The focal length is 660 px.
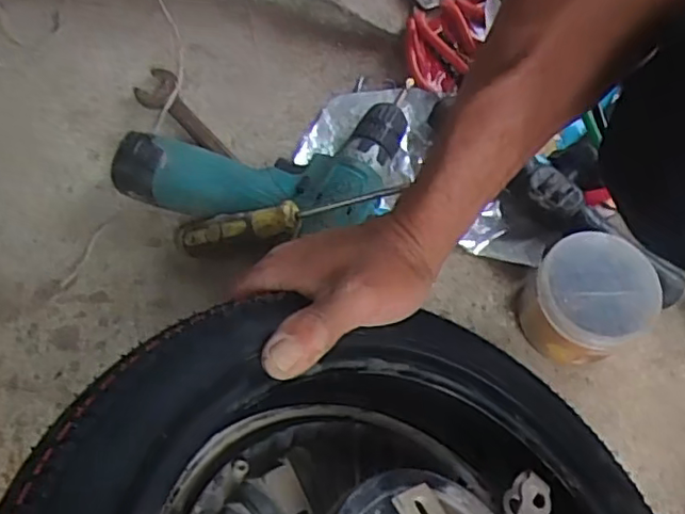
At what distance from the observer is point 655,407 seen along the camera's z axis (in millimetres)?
501

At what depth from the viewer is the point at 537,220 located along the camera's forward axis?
54.6 cm

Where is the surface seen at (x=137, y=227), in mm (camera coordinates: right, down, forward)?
(-169, -24, 550)

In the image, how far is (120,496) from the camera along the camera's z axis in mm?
266

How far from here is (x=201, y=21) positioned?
2.066 feet

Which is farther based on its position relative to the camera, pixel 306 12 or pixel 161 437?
pixel 306 12

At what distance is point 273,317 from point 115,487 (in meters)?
0.114

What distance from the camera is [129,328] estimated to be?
1.703 ft

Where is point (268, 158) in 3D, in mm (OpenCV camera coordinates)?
(-65, -87, 583)

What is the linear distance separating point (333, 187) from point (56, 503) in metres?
0.313

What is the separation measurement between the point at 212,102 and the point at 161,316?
0.200m

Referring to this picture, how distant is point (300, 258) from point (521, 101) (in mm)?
149

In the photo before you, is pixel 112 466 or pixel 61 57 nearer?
pixel 112 466

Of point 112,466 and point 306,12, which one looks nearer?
point 112,466

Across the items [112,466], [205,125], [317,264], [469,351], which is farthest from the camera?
[205,125]

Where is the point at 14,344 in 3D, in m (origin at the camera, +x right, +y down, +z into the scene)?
(-0.252, 0.067, 0.512)

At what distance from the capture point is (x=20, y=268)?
53.7 cm

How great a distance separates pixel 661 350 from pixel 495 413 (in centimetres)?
21.0

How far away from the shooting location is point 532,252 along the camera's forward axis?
0.540 meters

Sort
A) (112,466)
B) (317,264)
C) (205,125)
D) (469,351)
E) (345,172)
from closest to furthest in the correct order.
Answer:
1. (112,466)
2. (317,264)
3. (469,351)
4. (345,172)
5. (205,125)

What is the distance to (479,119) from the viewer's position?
363mm

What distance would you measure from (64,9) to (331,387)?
482mm

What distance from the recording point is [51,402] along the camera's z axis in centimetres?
49.7
